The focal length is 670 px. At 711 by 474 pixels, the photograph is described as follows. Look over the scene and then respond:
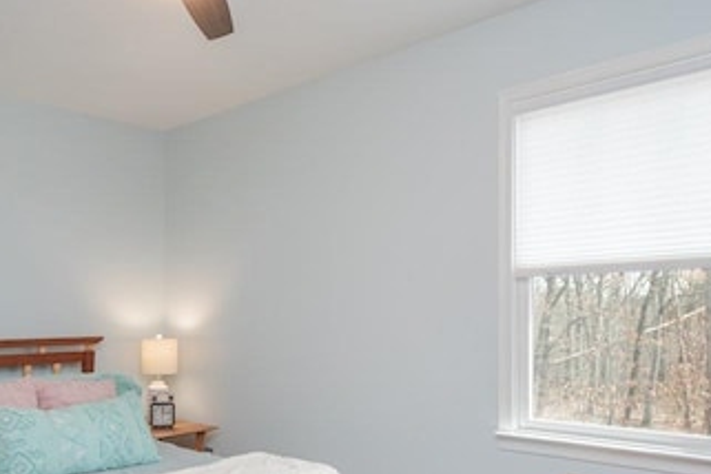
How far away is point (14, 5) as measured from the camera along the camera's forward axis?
2.76 metres

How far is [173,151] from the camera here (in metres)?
4.61

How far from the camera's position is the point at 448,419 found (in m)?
3.19

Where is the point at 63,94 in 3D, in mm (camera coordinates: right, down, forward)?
(-1702, -832, 3801)

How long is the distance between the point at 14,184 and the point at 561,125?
2904 mm

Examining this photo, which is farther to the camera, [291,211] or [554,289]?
[291,211]

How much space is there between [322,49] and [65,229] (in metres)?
1.90

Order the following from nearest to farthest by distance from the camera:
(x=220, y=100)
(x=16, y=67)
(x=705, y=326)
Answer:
(x=705, y=326) → (x=16, y=67) → (x=220, y=100)

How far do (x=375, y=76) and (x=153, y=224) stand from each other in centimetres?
188

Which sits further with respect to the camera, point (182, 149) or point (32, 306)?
point (182, 149)

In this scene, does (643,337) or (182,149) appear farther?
(182,149)

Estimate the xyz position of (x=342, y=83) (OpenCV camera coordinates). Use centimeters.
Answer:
(-10, -80, 375)

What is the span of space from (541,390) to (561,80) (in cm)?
130

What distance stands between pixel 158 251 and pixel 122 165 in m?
0.63

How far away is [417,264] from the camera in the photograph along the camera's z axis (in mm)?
3384

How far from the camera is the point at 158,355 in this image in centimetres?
415

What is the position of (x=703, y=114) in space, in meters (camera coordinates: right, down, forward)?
(1.23, -0.42, 2.83)

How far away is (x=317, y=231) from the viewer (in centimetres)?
378

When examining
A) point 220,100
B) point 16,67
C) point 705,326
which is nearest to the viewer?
point 705,326

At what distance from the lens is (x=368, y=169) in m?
3.60

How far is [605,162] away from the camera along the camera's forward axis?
9.87ft

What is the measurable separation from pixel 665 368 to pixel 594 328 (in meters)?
0.30

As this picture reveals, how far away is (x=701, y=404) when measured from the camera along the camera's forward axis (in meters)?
2.74
